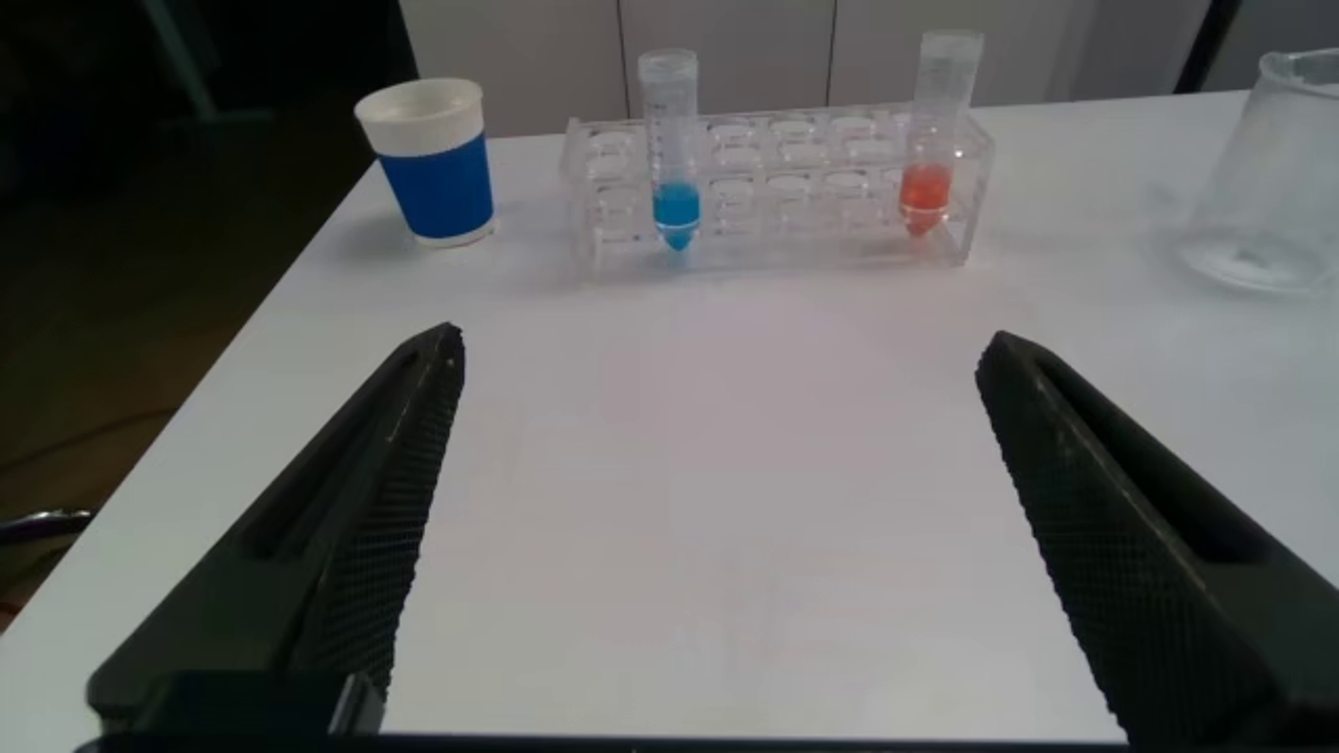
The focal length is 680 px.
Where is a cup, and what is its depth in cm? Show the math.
Location: (421, 143)
Opposite edges: (415, 82), (433, 245)
Size in pixels = √((433 - 415)² + (245 - 82)²) = 164 px
Physical size ≈ 10.6 cm
Depth = focal length · physical size / size in pixels = 680 · 10.6 / 164 = 44.0 cm
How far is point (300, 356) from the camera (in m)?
0.384
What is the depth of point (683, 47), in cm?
130.5
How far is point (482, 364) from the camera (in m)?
0.366
